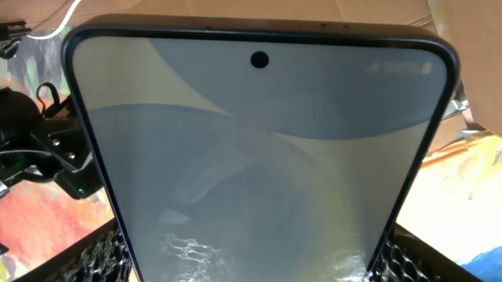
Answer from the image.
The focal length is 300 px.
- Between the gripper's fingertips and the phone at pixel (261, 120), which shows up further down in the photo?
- the gripper's fingertips
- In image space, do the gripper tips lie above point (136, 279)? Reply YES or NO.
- YES
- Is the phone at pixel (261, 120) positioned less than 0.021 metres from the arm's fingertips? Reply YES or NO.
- NO
